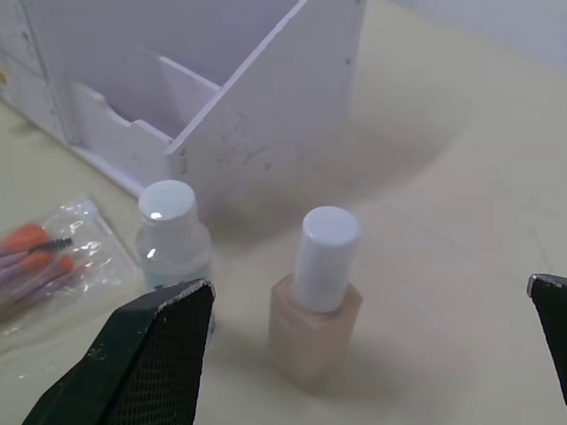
the white cap seen at (329, 242) grip opening:
22 mm.
width of the beige bottle seen at (316, 301) in scene:
40 mm.
depth of the beige bottle seen at (316, 301):
207 mm.
